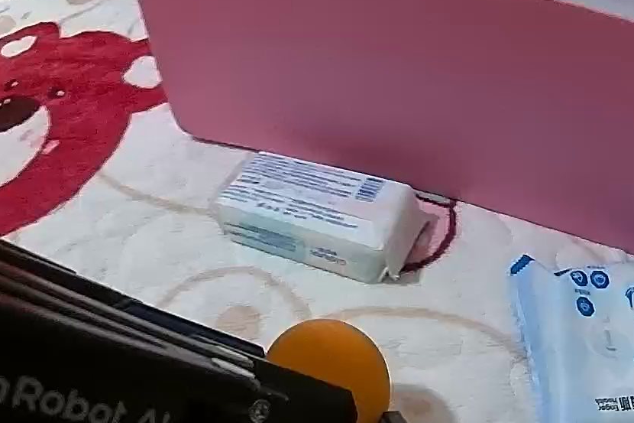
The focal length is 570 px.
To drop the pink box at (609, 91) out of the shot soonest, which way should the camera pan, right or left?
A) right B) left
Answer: B
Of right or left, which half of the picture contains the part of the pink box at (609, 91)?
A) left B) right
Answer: B
